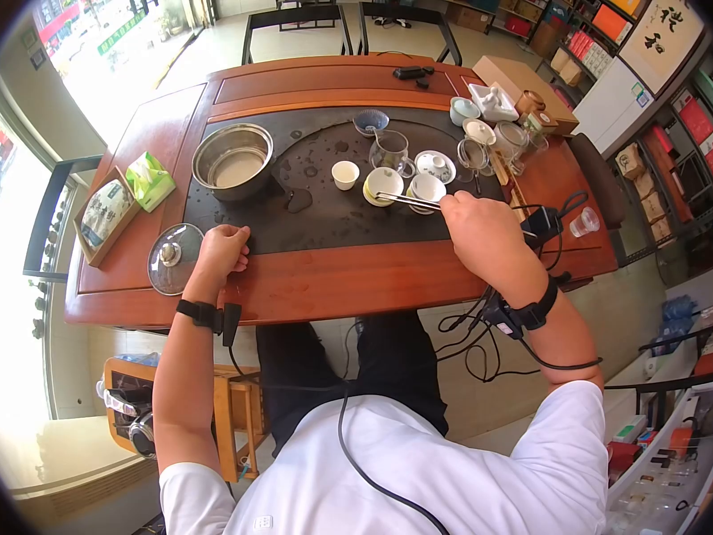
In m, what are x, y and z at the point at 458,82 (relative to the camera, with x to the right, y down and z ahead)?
(0.343, -0.632, 0.733)

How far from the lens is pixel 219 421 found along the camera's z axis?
1.639ft

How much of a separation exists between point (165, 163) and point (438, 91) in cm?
81.0

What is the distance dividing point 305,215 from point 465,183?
1.287 feet

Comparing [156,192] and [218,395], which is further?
[218,395]

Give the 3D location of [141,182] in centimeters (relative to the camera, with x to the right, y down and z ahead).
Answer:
(-49.6, -19.3, 46.3)

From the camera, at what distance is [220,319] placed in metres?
0.39

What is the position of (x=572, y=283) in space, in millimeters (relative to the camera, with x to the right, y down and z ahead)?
(611, 46, 600)

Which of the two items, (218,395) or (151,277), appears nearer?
(151,277)

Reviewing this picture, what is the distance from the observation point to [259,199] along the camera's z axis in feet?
1.78

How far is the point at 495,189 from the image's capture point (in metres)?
0.60

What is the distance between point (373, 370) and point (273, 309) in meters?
0.26

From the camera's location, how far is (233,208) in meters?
0.52

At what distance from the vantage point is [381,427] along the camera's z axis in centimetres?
35.9

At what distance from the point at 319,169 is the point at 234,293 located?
0.32m

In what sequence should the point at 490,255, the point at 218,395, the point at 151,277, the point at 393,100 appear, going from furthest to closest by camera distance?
the point at 393,100 > the point at 218,395 > the point at 151,277 > the point at 490,255

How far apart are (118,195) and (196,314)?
46.0cm

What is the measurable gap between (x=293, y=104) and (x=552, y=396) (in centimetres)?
82.6

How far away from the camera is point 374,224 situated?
53.9 cm

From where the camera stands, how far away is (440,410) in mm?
547

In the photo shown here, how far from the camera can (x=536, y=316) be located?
0.27 metres

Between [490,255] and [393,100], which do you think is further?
[393,100]

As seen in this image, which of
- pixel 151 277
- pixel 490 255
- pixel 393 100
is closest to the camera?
pixel 490 255
